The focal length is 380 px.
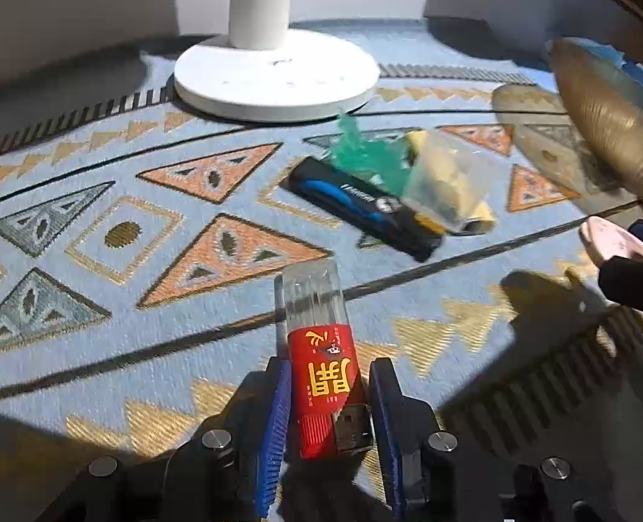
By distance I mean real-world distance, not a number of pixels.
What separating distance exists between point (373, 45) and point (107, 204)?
11.90 inches

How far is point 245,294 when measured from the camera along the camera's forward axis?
150 mm

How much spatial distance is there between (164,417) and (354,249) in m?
0.11

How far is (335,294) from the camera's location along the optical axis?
14.4cm

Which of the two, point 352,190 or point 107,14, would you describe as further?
point 107,14

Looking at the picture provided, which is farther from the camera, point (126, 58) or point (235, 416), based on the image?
point (126, 58)

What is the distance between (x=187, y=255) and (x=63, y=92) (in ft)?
0.76

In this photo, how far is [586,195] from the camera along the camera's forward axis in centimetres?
23.1

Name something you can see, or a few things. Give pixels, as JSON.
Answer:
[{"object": "red-labelled clear plastic tube", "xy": [326, 383]}]

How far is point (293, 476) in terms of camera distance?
108 millimetres

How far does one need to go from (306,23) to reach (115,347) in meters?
0.35

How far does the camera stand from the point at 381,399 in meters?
0.09

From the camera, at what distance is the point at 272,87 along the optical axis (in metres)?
0.23

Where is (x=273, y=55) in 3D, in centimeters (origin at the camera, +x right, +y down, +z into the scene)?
(-3.8, -16.1, 26.2)

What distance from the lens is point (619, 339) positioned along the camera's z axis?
15.3 cm

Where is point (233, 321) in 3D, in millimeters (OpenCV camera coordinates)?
(-34, 23, 142)

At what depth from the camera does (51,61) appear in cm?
25.2

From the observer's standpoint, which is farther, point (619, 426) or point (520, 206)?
point (520, 206)
